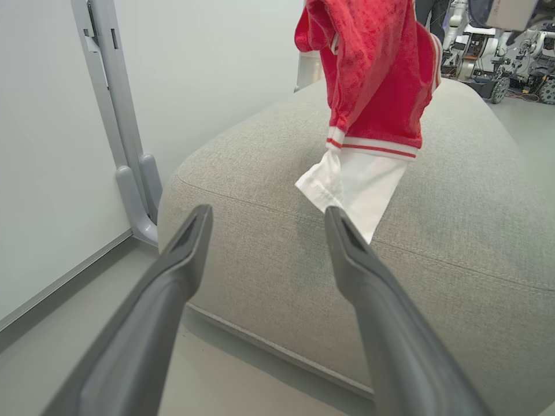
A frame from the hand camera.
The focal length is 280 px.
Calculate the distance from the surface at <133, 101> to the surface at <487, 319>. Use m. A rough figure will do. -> 0.65 m.
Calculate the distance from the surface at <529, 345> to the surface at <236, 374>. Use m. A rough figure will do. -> 0.37 m.
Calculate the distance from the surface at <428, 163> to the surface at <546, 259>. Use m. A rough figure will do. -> 0.17 m.
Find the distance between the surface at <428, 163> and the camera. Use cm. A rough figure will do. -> 39 cm.
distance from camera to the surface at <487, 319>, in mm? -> 274 mm.
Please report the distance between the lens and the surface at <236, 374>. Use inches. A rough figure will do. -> 17 in.
